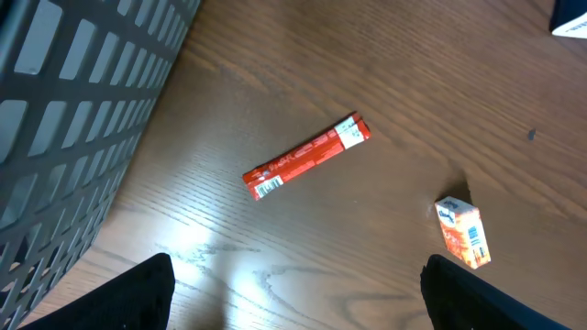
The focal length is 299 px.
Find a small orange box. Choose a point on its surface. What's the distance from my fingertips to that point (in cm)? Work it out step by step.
Where the fingertips would meet: at (292, 270), depth ≈ 9.5 cm
Small orange box: at (462, 232), depth ≈ 34.5 cm
Ahead = object depth − fingertip depth = 34.5 − 9.5 = 25.0 cm
Right of the fingertips ≈ 19.6 cm
Down from the fingertips ≈ 4.5 cm
Total distance = √(ahead² + right² + down²) = √(25.0² + 19.6² + 4.5²) = 32.1 cm
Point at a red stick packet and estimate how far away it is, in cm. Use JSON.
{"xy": [305, 157], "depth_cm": 35.0}
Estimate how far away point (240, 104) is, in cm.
34.1
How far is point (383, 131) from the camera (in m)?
0.365
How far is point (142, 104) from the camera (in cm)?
24.8
